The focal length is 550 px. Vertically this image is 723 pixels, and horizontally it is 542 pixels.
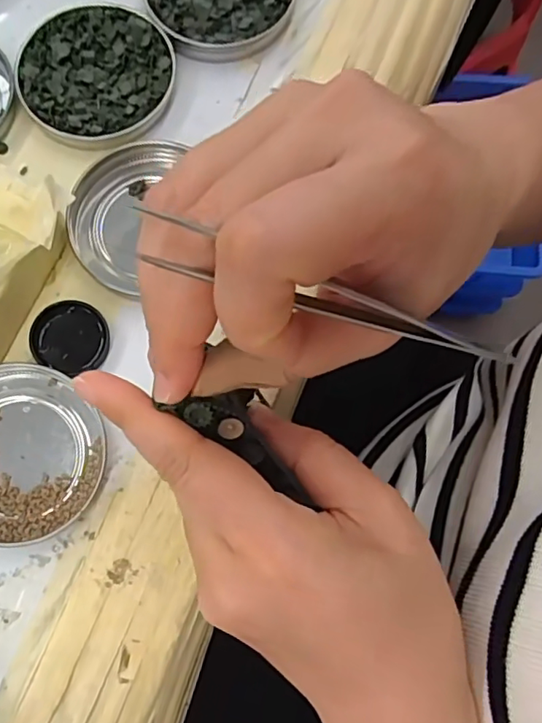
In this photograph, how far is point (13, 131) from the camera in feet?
0.929

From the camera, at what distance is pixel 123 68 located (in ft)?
0.979

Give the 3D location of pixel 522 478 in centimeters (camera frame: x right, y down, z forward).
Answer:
(9.1, 4.7, 22.1)

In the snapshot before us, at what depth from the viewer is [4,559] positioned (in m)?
0.213

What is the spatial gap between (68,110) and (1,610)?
24.2 centimetres

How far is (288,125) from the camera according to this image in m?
0.144

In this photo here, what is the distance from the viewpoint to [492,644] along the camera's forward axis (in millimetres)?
184

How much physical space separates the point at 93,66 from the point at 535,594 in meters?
0.308

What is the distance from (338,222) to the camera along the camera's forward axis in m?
0.123

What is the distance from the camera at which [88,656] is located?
0.666 feet

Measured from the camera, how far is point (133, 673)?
0.203m

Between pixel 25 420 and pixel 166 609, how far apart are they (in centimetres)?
10.5

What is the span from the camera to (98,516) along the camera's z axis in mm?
225

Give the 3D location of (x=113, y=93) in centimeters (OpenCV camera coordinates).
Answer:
(-8.4, -13.3, 29.5)

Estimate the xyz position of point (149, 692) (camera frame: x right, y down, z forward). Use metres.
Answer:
(-0.050, 0.136, 0.202)
